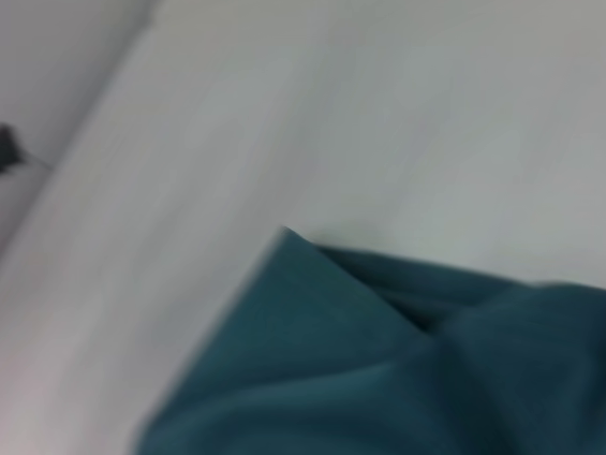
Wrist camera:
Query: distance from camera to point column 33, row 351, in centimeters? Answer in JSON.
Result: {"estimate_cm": 56.9}
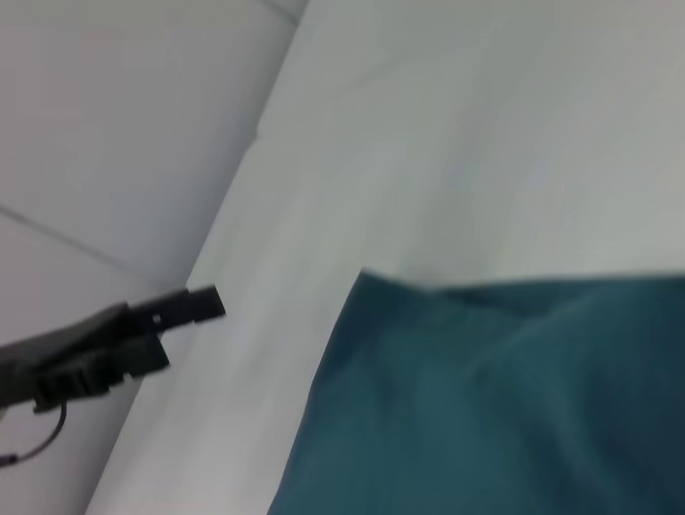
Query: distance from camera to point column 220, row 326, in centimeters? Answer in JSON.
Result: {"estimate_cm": 74.3}
